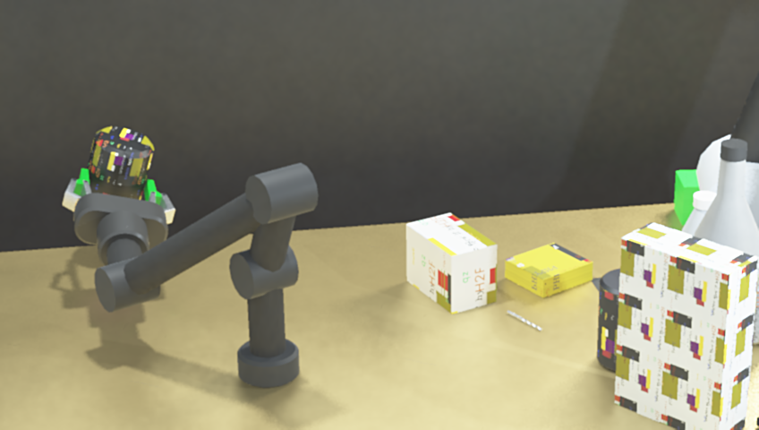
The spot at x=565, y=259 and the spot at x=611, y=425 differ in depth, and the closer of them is the spot at x=611, y=425.
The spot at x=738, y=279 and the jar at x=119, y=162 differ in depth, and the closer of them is the spot at x=738, y=279.
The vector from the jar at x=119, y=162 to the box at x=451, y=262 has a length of 0.5 metres.
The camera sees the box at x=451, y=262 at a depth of 2.2 metres.
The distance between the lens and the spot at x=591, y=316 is 2.3 metres.
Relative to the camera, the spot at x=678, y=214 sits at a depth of 2.5 metres.
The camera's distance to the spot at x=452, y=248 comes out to 2.2 metres.
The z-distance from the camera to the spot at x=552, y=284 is 2.3 metres.
